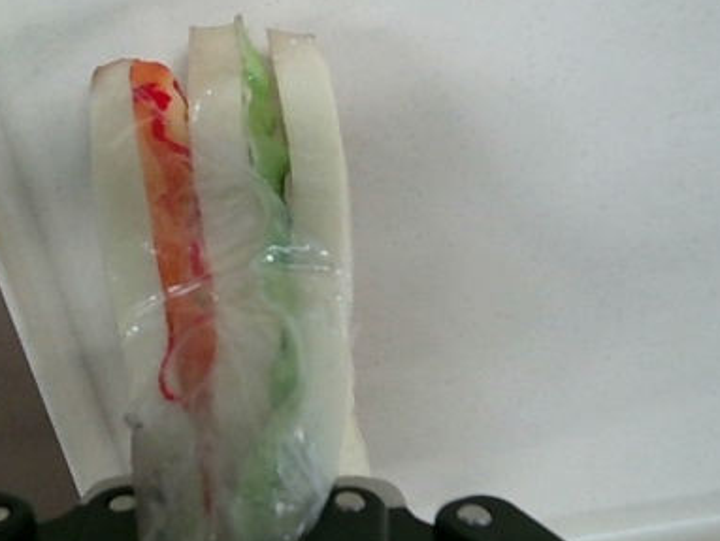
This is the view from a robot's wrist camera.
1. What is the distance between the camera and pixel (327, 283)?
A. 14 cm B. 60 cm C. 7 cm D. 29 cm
A
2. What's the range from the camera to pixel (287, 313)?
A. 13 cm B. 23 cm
A
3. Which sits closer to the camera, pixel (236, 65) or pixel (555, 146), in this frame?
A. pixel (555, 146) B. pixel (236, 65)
B
